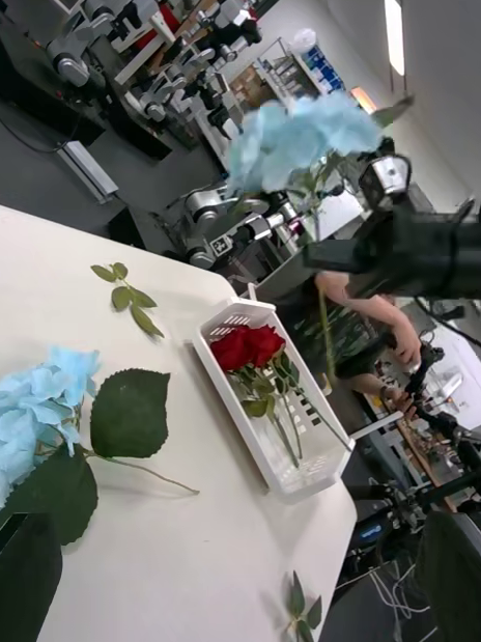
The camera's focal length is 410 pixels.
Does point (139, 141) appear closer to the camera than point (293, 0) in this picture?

Yes.

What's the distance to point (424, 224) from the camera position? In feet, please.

1.2

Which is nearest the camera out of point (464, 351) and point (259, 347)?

point (259, 347)

